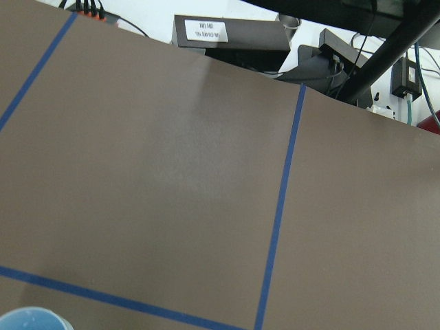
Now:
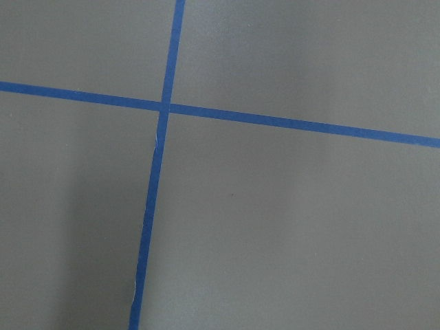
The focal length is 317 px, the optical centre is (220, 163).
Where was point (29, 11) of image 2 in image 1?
[163, 253]
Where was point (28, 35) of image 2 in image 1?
[160, 276]
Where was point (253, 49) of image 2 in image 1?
[338, 301]
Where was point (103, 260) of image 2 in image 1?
out of view
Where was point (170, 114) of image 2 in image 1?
out of view
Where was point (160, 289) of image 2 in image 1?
out of view
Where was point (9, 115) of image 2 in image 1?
out of view
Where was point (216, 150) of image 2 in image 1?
out of view
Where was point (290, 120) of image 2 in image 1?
out of view
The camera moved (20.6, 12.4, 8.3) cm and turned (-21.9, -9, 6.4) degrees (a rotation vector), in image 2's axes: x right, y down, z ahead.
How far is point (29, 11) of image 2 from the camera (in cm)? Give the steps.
Match in image 1: (163, 253)
Lens distortion: small
Without the rotation = (163, 253) rotated by (21.9, 9, -6.4) degrees = (218, 132)
Shift in x = 218 − 29 = 189 px
Pixels from centre = 218 − 220 = -2 px
Depth = (focal length × move right − pixels from centre × move ahead) / shift = (317 × 20.6 − (-2) × 8.3) / 189 = (6530.2 − (-16.6)) / 189 = 6546.8 / 189 = 34.6 cm
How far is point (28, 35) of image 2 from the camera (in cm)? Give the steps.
Match in image 1: (160, 276)
Lens distortion: small
Without the rotation = (160, 276) rotated by (21.9, 9, -6.4) degrees = (218, 152)
Shift in x = 218 − 28 = 190 px
Pixels from centre = 218 − 220 = -2 px
Depth = (focal length × move right − pixels from centre × move ahead) / shift = (317 × 20.6 − (-2) × 8.3) / 190 = (6530.2 − (-16.6)) / 190 = 6546.8 / 190 = 34.5 cm
